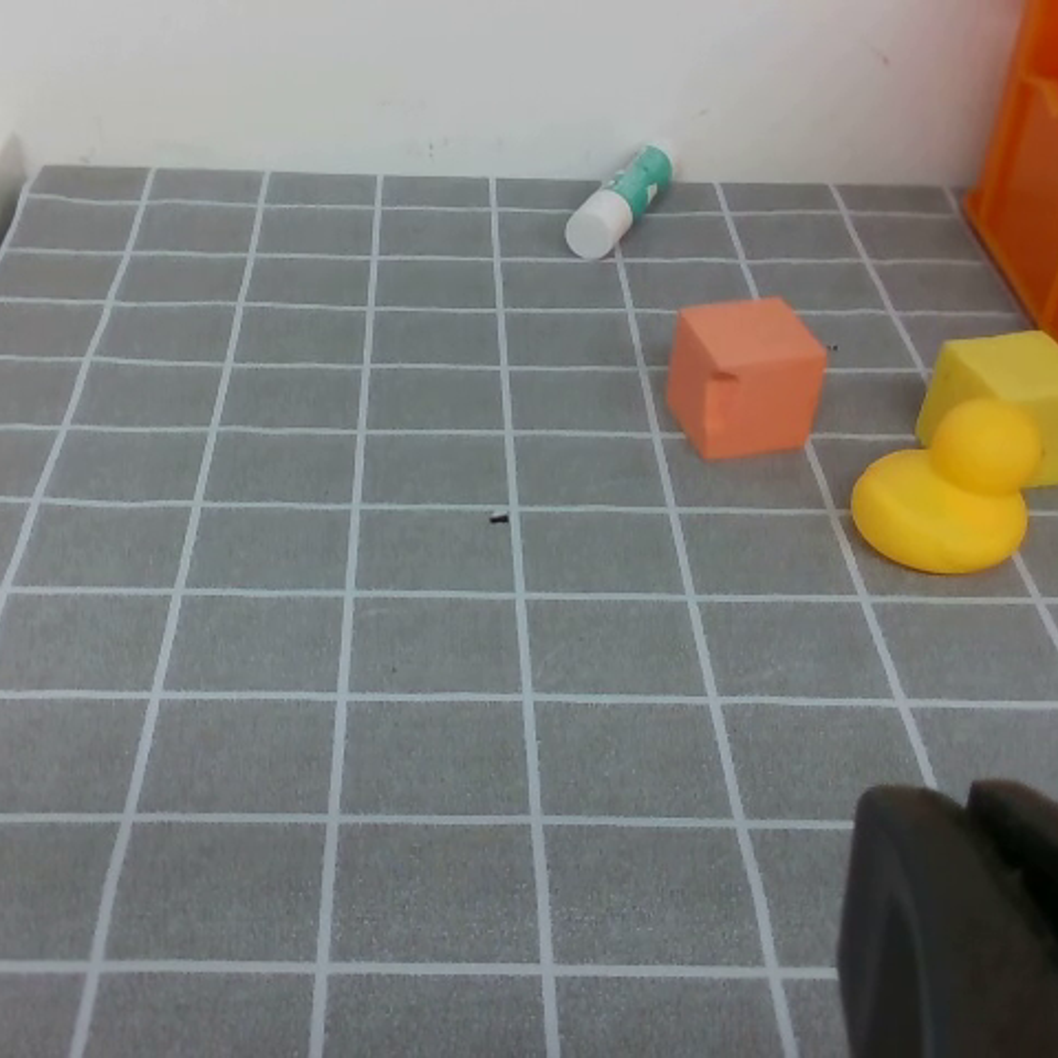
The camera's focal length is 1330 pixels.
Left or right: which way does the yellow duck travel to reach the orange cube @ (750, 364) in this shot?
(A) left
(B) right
A
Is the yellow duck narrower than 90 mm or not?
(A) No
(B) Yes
B
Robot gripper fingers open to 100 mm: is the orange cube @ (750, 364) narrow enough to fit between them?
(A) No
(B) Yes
B
